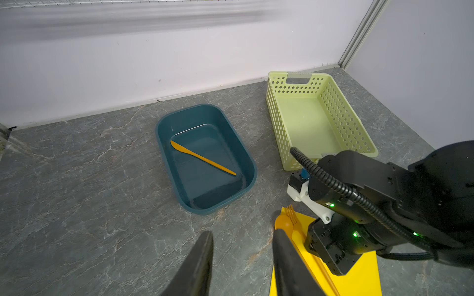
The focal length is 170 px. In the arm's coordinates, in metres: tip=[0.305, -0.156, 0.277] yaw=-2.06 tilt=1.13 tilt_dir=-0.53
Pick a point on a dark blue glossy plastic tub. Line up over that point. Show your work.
Dark blue glossy plastic tub: at (198, 126)
Where the gripper would land: (224, 271)
Offset right in the image ≈ -0.087 m
Offset up in the image ≈ 0.307 m
Image right, in the arm's axes = (cos(yaw), sin(yaw)) = (cos(-2.06), sin(-2.06)) = (-0.470, -0.883)
Image up, in the arm's axes = (-sin(yaw), cos(yaw)) = (0.883, -0.470)
Move = offset right × image right + offset up × image up = -0.087 × (-0.470, -0.883) + 0.307 × (0.883, -0.470) = (0.312, -0.067) m
Target = tip + move = (0.305, -0.156) + (0.312, -0.067) = (0.617, -0.223) m
Distance to move = √(0.312² + (-0.067)²) = 0.319 m
Lined up before the move (within 0.02 m)? 0.319 ≥ 0.02, so no
